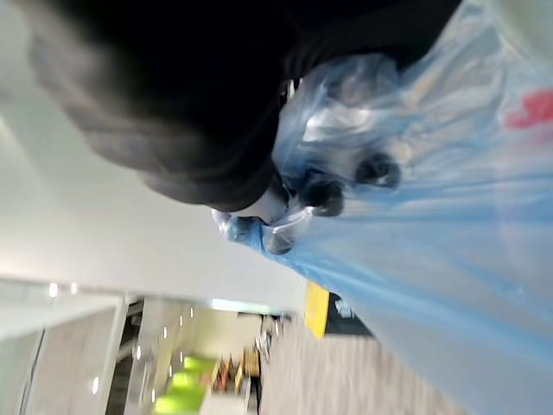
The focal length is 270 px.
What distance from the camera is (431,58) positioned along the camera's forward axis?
107 mm

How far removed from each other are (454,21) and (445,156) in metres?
0.062

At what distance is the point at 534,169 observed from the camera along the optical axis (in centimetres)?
11.2

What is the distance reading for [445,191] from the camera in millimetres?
145

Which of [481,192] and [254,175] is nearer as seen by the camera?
[254,175]

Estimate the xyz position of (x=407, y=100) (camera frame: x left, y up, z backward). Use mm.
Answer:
(-59, 49, -112)

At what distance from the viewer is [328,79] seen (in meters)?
0.092

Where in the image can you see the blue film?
(448, 258)

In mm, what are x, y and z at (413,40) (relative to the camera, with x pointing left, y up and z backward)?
(-36, 43, -66)

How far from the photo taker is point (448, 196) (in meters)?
0.143

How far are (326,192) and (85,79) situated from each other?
0.093m

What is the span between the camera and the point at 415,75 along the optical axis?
10.5 centimetres

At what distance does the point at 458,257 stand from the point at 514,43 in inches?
3.72

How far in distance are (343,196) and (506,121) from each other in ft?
0.259

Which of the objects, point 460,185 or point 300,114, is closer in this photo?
point 300,114

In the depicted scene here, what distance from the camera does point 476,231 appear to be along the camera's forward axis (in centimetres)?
12.8

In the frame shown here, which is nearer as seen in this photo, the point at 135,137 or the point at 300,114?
the point at 135,137

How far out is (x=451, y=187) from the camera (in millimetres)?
145
